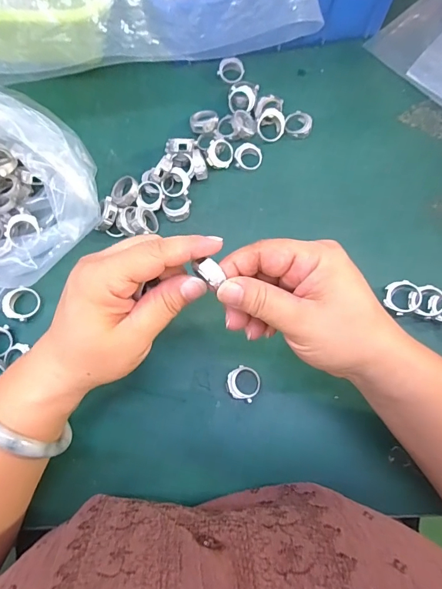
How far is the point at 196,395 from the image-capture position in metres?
0.316

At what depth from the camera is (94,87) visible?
40.4 centimetres

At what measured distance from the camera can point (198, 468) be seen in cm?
30.1

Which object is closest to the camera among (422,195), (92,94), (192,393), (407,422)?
(407,422)

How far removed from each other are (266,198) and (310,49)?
18.0cm

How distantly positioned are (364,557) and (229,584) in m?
0.068

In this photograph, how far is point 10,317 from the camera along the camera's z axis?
32.9 cm

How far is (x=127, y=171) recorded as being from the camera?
37.7cm

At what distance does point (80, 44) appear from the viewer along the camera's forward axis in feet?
1.060

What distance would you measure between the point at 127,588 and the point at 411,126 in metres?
0.426

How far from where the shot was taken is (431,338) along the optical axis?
32.6 cm

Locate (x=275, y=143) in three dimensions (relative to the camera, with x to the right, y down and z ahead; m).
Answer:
(0.053, -0.144, 0.378)

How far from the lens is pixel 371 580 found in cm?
18.1

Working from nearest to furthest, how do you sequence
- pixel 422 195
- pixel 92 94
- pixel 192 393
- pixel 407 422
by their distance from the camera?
pixel 407 422, pixel 192 393, pixel 422 195, pixel 92 94

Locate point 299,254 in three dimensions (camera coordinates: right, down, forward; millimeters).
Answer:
(44, -23, 223)

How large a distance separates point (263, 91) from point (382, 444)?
0.344m

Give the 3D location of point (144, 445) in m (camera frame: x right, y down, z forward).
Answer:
(-0.059, 0.116, 0.305)

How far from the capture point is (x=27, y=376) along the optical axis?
22.9cm

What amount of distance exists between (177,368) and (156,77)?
293 mm

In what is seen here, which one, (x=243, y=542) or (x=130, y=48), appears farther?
(x=130, y=48)

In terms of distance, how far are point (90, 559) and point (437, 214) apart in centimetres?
36.9

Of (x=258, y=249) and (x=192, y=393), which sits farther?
(x=192, y=393)
